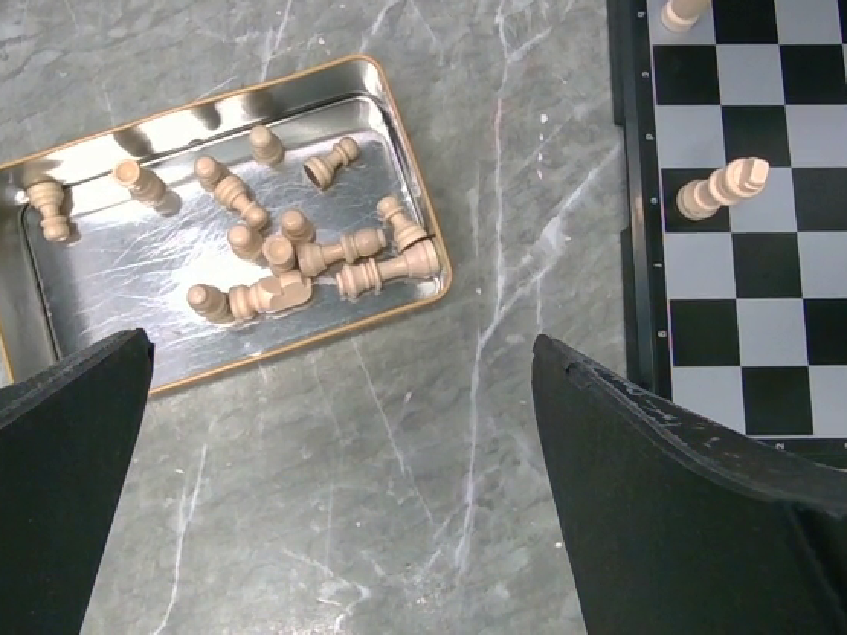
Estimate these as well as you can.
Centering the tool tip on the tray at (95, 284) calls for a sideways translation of 12.9 centimeters left.
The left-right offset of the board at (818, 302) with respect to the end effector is 21.7 centimeters right.
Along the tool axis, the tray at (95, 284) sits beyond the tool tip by 11.9 centimeters.
